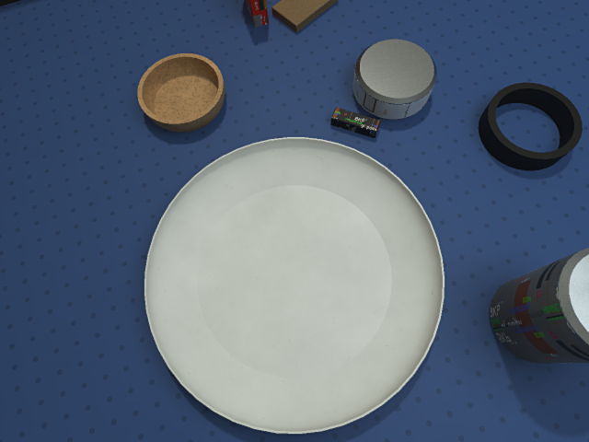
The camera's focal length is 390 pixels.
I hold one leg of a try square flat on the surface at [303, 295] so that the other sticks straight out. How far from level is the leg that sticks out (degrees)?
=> 90
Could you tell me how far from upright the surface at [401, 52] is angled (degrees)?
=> 90
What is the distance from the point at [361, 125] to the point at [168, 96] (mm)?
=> 221
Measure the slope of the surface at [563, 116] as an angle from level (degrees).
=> 90
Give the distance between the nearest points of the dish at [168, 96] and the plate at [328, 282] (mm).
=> 59
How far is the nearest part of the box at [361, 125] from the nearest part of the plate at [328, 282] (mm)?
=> 42
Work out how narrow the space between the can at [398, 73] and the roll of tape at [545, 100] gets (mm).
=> 59
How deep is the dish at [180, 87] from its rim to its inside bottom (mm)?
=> 22
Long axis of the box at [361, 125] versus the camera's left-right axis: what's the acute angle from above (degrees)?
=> 22
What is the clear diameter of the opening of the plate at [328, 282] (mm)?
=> 257
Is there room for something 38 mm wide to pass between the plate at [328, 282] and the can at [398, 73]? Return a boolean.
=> True
